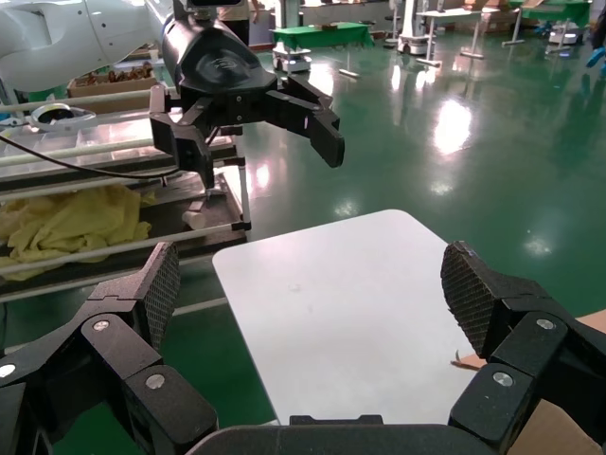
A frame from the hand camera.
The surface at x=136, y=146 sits 1.23 metres from the camera.
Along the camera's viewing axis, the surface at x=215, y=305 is 1.77 metres out.
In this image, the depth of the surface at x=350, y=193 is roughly 2.66 metres.
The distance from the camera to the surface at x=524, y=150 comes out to 3.18 metres.
